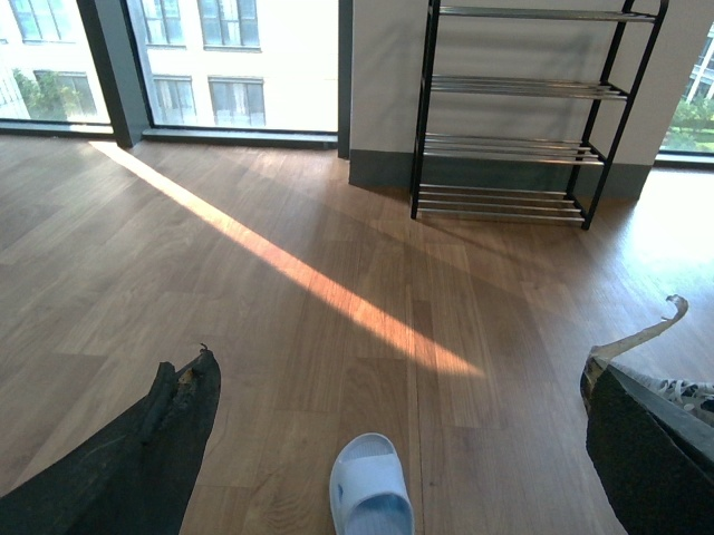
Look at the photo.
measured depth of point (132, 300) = 90cm
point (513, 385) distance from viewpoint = 73cm
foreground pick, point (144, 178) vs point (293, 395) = point (293, 395)
